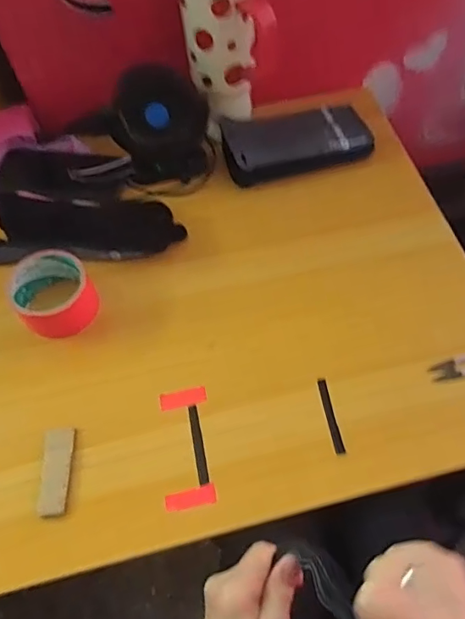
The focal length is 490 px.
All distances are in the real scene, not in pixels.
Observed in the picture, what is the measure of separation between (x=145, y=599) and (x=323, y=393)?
661 mm

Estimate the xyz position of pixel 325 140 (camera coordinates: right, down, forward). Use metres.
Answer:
(0.131, -0.231, 0.682)

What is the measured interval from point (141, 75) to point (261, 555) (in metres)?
0.553

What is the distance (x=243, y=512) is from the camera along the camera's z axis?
50.5 centimetres

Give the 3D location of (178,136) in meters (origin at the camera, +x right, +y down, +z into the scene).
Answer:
(-0.071, -0.230, 0.678)

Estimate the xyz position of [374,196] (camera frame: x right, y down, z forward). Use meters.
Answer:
(0.193, -0.151, 0.652)

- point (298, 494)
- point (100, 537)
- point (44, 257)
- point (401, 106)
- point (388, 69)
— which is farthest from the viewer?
point (401, 106)

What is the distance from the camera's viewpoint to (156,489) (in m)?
0.501

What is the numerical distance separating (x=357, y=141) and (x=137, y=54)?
0.314m

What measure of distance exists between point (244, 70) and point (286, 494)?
1.722ft

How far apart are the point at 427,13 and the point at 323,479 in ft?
2.296

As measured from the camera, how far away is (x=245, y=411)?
546 millimetres

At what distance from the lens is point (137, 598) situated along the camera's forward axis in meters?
0.905

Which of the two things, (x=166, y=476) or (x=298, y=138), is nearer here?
(x=166, y=476)

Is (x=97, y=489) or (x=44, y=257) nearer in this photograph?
(x=97, y=489)

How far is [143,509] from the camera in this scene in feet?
1.605

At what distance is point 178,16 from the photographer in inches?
24.36

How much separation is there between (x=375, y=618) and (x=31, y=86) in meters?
0.767

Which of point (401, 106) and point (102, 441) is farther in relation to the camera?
point (401, 106)

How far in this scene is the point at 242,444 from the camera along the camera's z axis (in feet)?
1.753

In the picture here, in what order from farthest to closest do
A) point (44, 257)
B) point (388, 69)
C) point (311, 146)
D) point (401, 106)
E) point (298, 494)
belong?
point (401, 106) > point (388, 69) > point (311, 146) > point (44, 257) > point (298, 494)

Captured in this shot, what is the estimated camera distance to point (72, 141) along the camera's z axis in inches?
28.70

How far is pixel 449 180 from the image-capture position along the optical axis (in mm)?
1206
